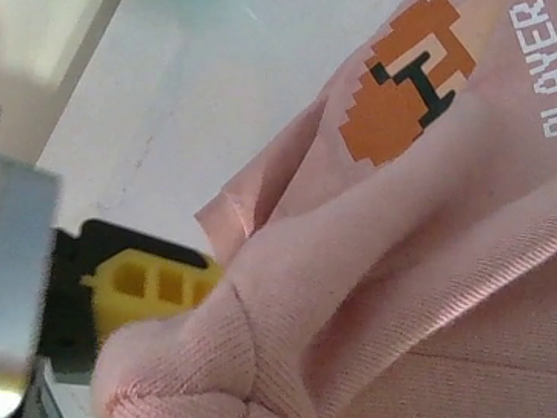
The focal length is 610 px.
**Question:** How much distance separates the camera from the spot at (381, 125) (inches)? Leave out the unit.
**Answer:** 11.4

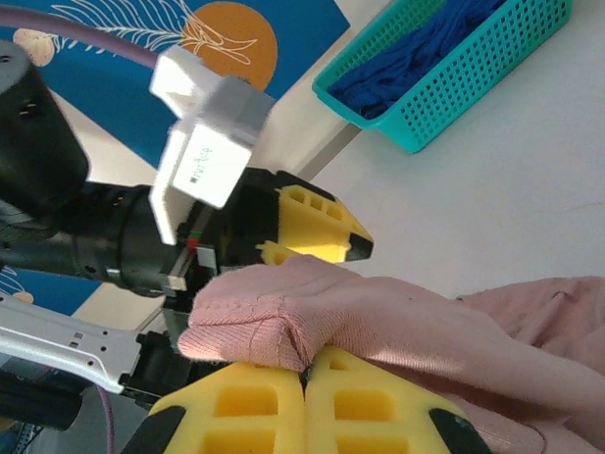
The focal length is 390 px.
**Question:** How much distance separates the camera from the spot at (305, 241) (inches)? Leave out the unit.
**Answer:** 9.0

